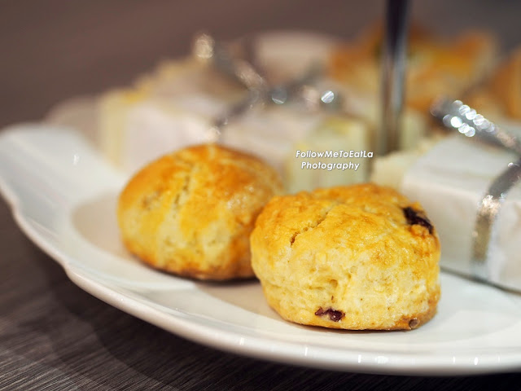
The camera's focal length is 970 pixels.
Input: What's the range from the camera to the scone seen at column 348, row 259? [cm] Use a full sentence.
Output: From the lens, the scone seen at column 348, row 259 is about 26.5 cm away.
Input: Work out how far the spot at column 107, row 108 is from the camera's viewpoint. [cm] Use a full sentence.
Output: From where the picture was taken, the spot at column 107, row 108 is about 39.7 cm away.
Input: Tell me the distance from the viewpoint to the spot at column 5, row 334. [cm] Use a full sentence.
Output: The camera sees the spot at column 5, row 334 at a depth of 29.3 cm.
Input: If you stretched a string from the spot at column 441, row 316 straight to the scone seen at column 348, row 259, how long would it be? [cm] Use a full sentence.
Output: The distance from the spot at column 441, row 316 to the scone seen at column 348, row 259 is 3.8 cm.
Input: Would you say the spot at column 441, row 316 sits under 10 cm away from the camera?
Output: Nope.
